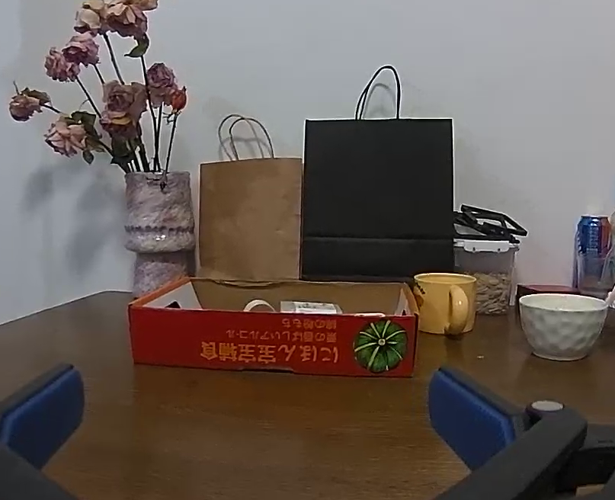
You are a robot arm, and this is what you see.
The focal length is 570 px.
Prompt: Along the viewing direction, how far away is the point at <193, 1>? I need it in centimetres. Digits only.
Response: 107.2

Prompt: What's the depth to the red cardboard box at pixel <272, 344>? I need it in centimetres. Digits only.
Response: 61.8

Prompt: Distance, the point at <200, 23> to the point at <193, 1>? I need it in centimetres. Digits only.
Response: 5.5

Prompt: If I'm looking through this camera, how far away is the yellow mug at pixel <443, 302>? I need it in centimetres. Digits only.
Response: 79.5

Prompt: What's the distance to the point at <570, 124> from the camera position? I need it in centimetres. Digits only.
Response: 96.4

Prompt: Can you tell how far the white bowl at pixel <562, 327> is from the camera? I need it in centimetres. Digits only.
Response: 63.3

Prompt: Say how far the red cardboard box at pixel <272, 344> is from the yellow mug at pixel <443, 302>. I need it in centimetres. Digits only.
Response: 29.4

